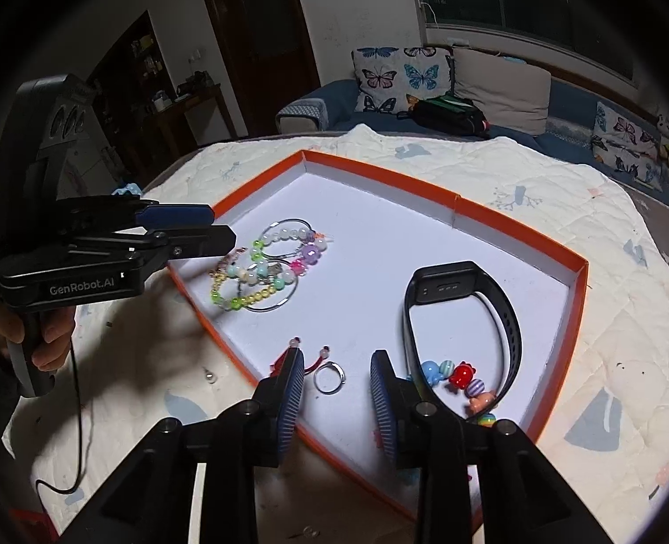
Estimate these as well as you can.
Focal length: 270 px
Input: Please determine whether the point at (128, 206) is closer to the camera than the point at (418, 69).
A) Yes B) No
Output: A
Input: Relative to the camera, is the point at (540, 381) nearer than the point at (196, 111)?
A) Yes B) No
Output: A
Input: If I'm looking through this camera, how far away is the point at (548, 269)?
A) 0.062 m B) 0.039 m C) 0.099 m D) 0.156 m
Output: D
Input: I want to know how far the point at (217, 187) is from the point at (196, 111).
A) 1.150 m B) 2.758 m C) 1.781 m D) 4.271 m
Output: B
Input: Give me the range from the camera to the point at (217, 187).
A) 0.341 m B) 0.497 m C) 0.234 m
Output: A
